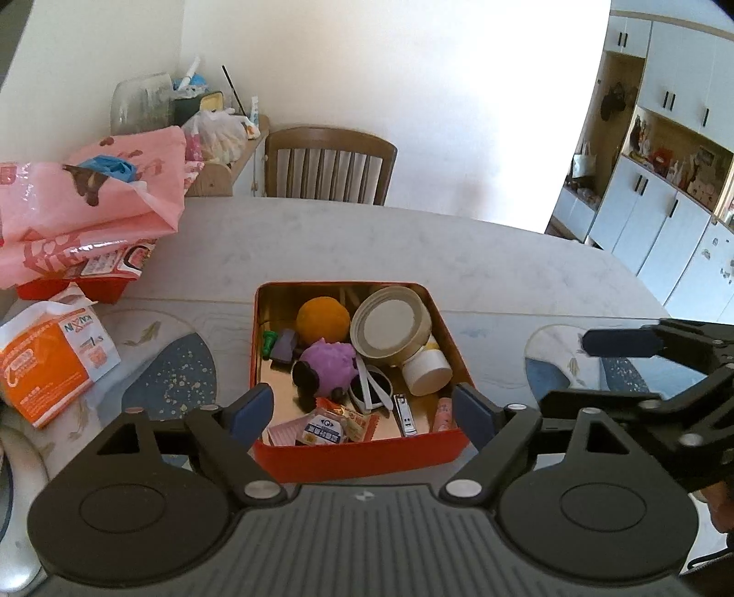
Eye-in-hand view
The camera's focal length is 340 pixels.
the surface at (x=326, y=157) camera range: 1.129 m
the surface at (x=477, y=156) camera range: 1.231 m
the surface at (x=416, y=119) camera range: 1.114 m
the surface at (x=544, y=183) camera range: 1.330 m
